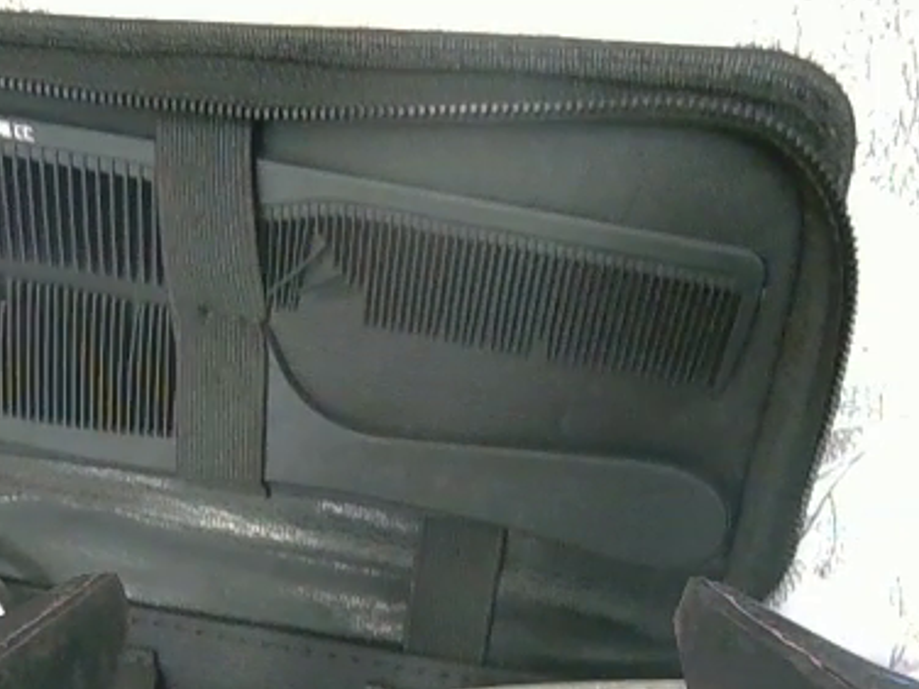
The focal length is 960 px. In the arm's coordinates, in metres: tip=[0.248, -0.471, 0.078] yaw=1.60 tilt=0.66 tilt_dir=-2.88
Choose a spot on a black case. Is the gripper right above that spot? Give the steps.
Black case: pixel (411, 350)
Going straight down, the gripper lands at: (446, 524)
Gap right in the picture ≈ -0.006 m
Gap up in the picture ≈ 0.035 m
Picture right, in the arm's axes = (cos(yaw), sin(yaw)) = (cos(1.60), sin(1.60)) = (-0.029, 1.000)
Picture up, in the arm's axes = (-sin(yaw), cos(yaw)) = (-1.000, -0.029)
Move = gap right × picture right + gap up × picture up = -0.006 × (-0.029, 1.000) + 0.035 × (-1.000, -0.029) = (-0.035, -0.007) m
New position = tip + move = (0.248, -0.471) + (-0.035, -0.007) = (0.213, -0.478) m
Distance to move = √((-0.035)² + (-0.007)²) = 0.036 m
Lined up (within 0.02 m)? 0.036 ≥ 0.02, so no
